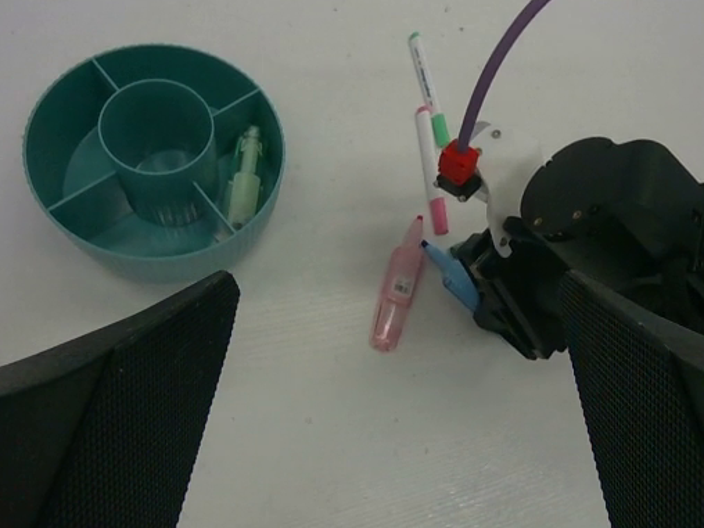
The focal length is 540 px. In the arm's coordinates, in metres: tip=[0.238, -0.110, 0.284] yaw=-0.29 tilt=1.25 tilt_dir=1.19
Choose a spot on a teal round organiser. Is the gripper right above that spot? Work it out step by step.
Teal round organiser: pixel (53, 150)
Going straight down, the gripper lands at: (300, 392)
Error right in the picture ≈ -0.177 m
Error up in the picture ≈ 0.140 m
Picture right, in the arm's axes = (cos(yaw), sin(yaw)) = (cos(-0.29), sin(-0.29)) = (0.958, -0.286)
Picture up, in the arm's axes = (-sin(yaw), cos(yaw)) = (0.286, 0.958)
Move = error right · picture right + error up · picture up = -0.177 · (0.958, -0.286) + 0.140 · (0.286, 0.958) = (-0.130, 0.185) m
New position = tip + move = (0.238, -0.110) + (-0.130, 0.185) = (0.108, 0.075) m
Length of the move = √((-0.130)² + 0.185²) = 0.226 m
Lined up (within 0.02 m)? 0.226 ≥ 0.02, so no
